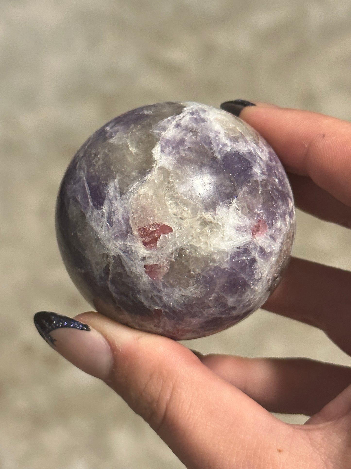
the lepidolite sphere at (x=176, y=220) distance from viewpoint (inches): 6.6
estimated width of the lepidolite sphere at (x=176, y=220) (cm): 5.4
